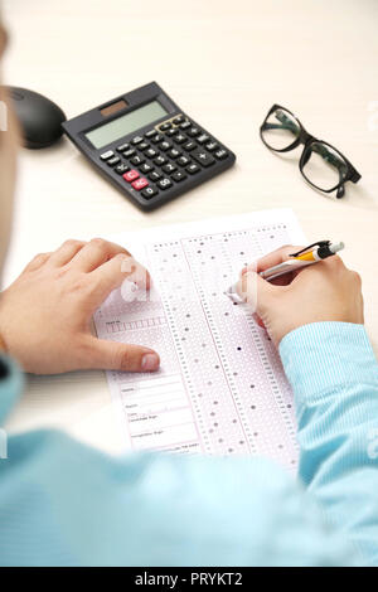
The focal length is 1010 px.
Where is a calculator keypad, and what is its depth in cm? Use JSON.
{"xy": [164, 156], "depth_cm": 110.7}
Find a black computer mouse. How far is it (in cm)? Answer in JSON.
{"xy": [37, 117], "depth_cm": 110.8}
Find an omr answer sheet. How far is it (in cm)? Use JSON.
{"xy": [203, 343], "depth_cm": 98.2}
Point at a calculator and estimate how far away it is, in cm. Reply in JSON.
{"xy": [148, 146], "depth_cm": 111.2}
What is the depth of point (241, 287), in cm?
100.0
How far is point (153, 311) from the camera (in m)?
1.000
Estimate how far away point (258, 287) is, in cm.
99.5
